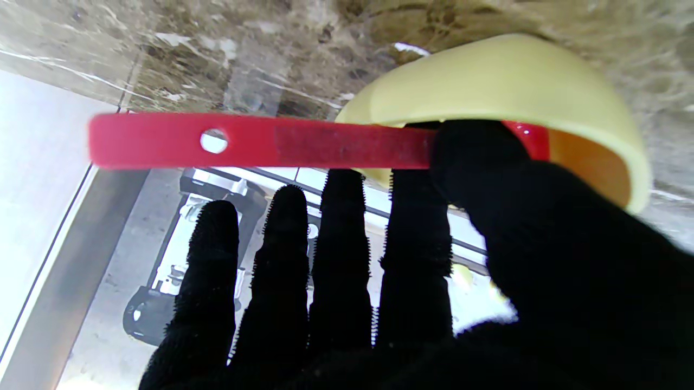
Q1. What is the true 3D distance from the red scoop seen at (261, 141) to the yellow bowl seen at (488, 91)? Use centimeters. Reply in plain English.
A1. Looks like 6.0 cm.

Q2. Compare pixel (358, 206) with the yellow bowl seen at (488, 91): which one is closer to the camera? Reply in plain English.
A2. The yellow bowl seen at (488, 91) is closer to the camera.

Q3. The red scoop seen at (261, 141) is how far from the camera? Use centimeters. Reply in plain English.
A3. 7.8 cm or so.

Q4. Which sits further from the lens, pixel (192, 27) or pixel (48, 141)? Reply in plain English.
A4. Pixel (48, 141) sits farther back.

Q5. Calculate the distance from pixel (648, 320) to pixel (192, 27). Use centimeters. Reply in plain English.
A5. Roughly 17.6 cm.

Q6. Camera distance of pixel (255, 131)? Use centimeters. Reply in plain English.
A6. 7.7 cm, roughly.

Q7. In this picture, how far from the camera is pixel (154, 63)? Use centimeters. Reply in plain English.
A7. Around 18.9 cm.

Q8. Which sits in front relative to the camera, pixel (648, 320) or pixel (400, 154)? Reply in plain English.
A8. Pixel (648, 320) is in front.

